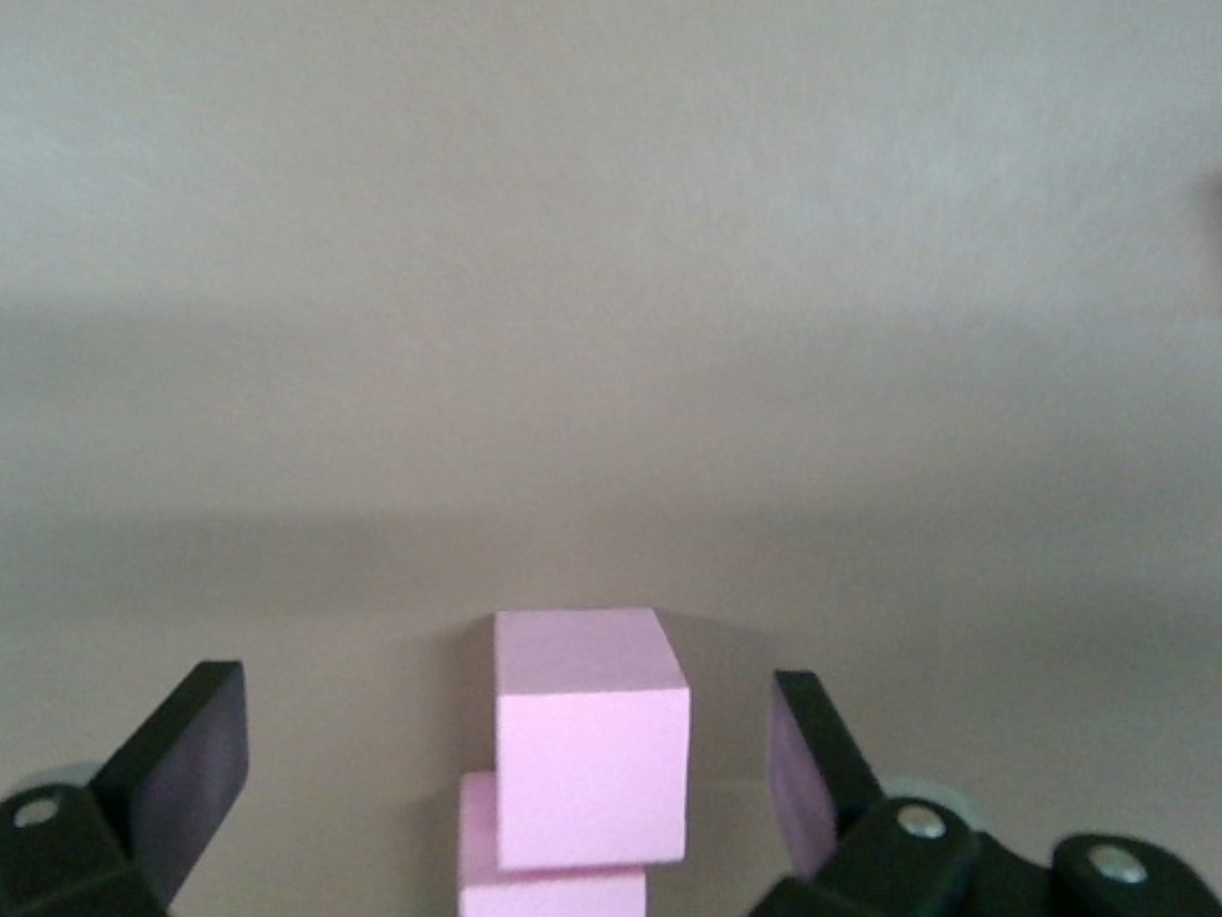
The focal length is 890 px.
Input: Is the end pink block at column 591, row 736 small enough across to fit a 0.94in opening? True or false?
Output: False.
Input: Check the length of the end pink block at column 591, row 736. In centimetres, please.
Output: Approximately 8.1cm.
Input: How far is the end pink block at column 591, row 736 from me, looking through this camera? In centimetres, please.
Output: Estimated at 25.8cm.
